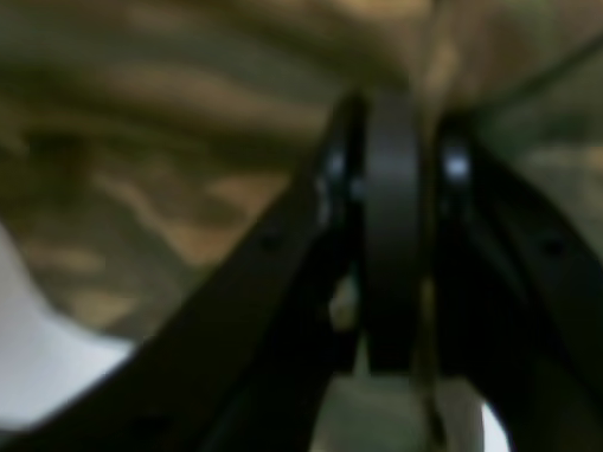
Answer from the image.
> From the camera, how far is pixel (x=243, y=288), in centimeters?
I'd estimate 7.8 centimeters.
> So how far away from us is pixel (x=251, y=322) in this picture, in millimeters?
72 millimeters from the camera.
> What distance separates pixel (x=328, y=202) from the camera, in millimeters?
Maybe 92 millimeters.
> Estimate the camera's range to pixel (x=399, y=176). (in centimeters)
Maybe 9.1 centimeters.
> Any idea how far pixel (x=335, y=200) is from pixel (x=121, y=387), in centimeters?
roughly 3.9 centimeters
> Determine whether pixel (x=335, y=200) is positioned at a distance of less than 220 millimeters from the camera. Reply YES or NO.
YES
